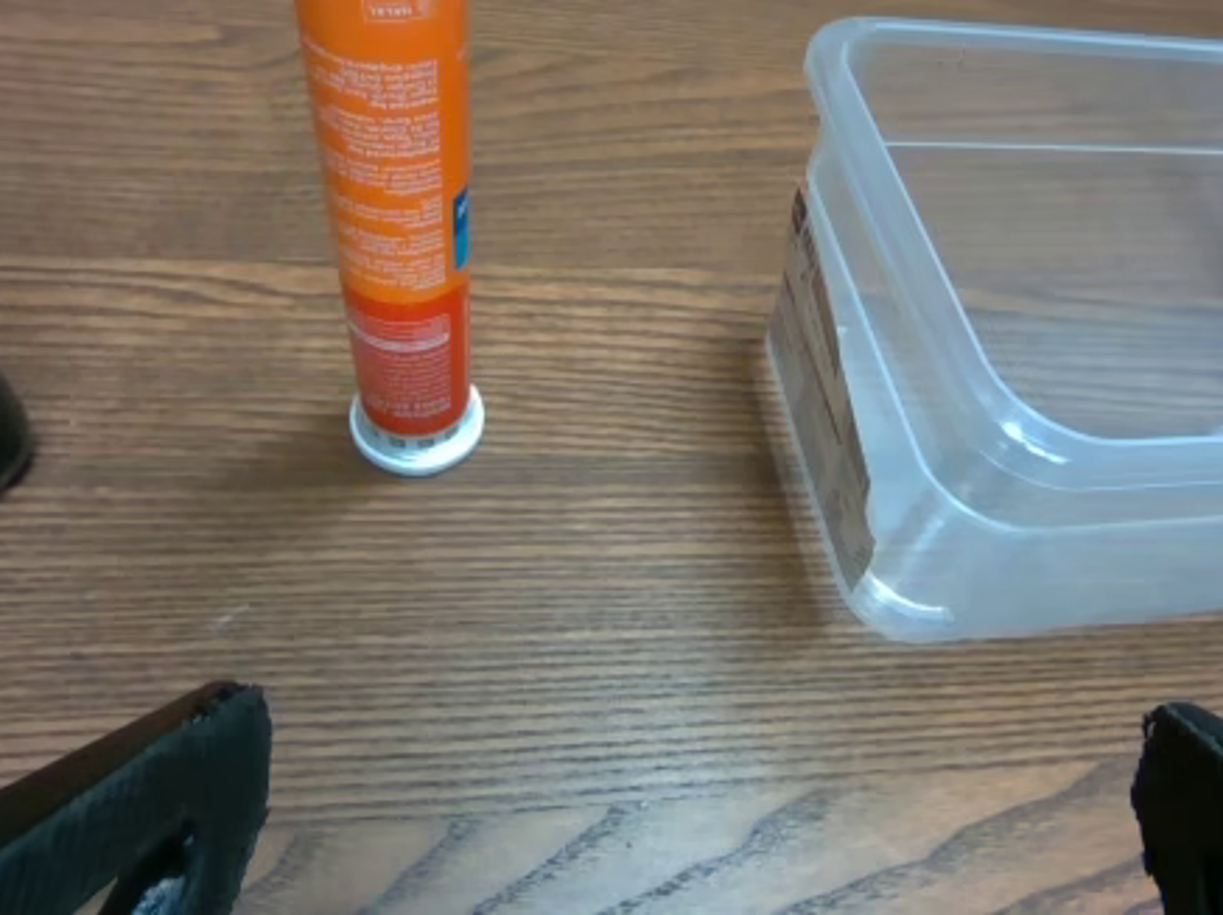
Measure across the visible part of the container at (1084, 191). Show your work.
Real span ≈ 15.2 cm
Edge pixels: (1181, 40), (1181, 611)
Span in pixels = 611 - 40 = 571 px
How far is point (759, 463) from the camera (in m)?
0.26
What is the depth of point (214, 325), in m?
0.25
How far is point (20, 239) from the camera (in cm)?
25.7
